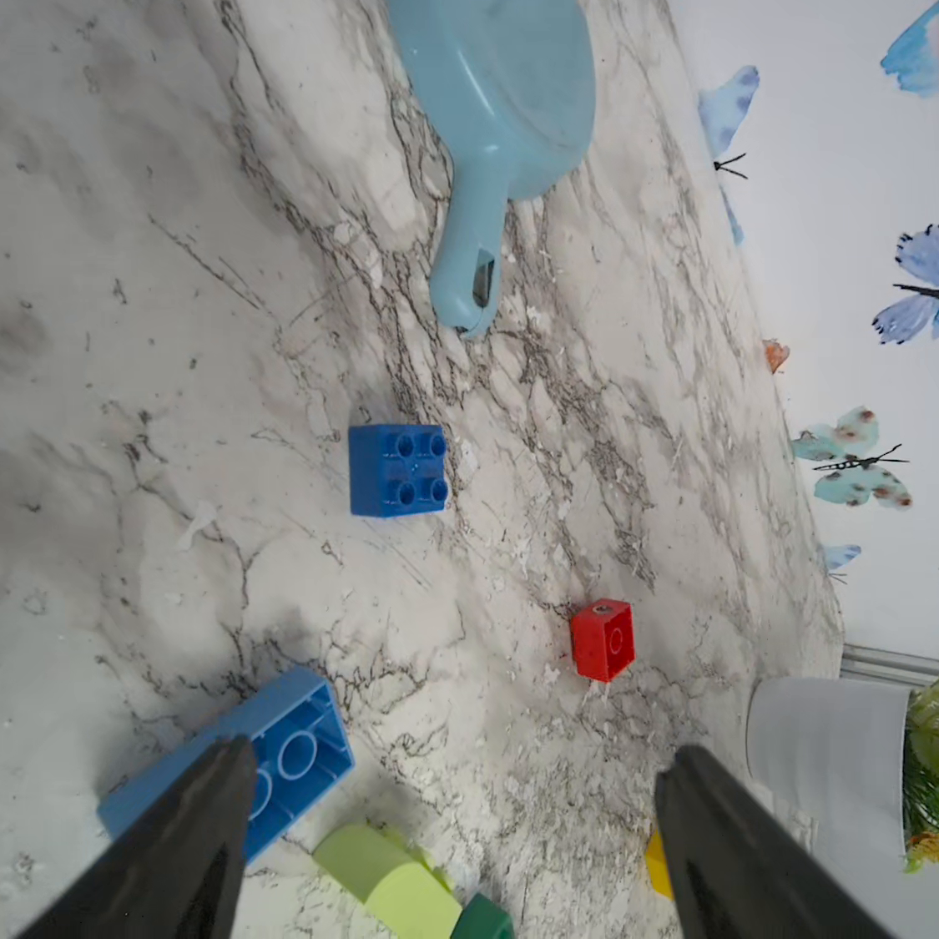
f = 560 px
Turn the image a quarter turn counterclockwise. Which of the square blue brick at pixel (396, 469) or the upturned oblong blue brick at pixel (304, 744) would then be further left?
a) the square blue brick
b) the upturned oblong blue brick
a) the square blue brick

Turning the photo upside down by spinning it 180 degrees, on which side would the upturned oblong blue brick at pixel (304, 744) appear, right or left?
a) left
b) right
b) right

